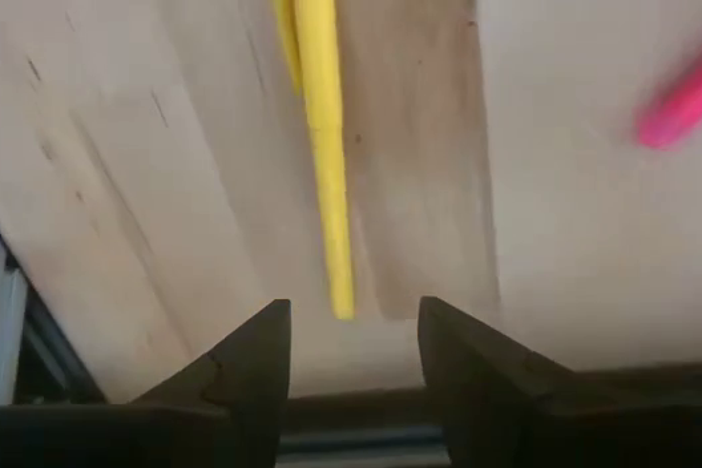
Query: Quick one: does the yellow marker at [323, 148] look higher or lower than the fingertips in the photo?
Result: Higher
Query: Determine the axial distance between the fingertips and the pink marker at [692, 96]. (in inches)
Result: About 1.2 inches
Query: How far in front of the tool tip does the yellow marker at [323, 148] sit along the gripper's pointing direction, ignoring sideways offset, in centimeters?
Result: About 3.7 centimeters
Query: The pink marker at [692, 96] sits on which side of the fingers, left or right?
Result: Right
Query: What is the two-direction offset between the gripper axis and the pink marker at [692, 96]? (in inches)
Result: Right: 3.8 inches, then up: 2.1 inches
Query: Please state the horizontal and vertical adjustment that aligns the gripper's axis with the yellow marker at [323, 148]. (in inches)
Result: Left: 0.3 inches, then up: 1.4 inches
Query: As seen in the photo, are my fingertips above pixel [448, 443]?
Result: Yes
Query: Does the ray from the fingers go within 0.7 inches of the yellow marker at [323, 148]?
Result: No
